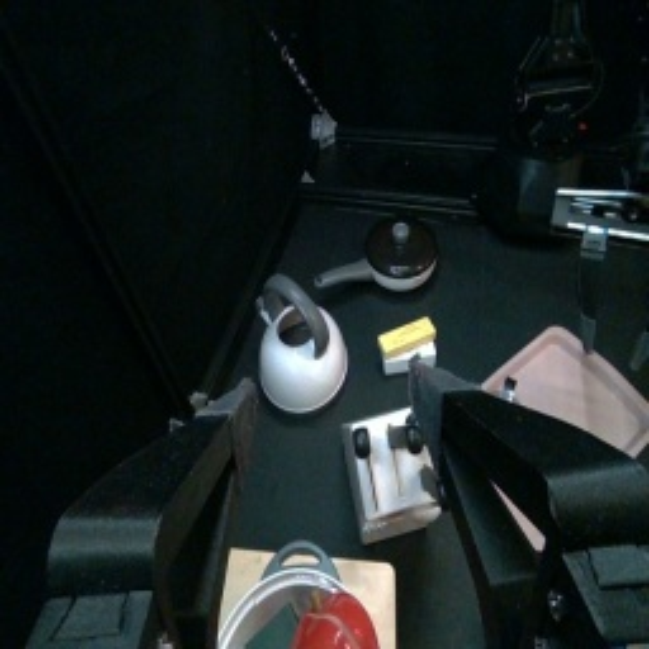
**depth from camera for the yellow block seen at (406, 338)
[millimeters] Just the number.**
524

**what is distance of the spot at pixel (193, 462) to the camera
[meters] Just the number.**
0.090

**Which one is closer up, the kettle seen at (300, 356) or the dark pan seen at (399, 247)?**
kettle

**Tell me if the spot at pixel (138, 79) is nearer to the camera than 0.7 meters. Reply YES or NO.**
YES

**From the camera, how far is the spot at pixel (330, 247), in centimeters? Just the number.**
68.3

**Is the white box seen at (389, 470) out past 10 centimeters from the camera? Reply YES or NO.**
YES

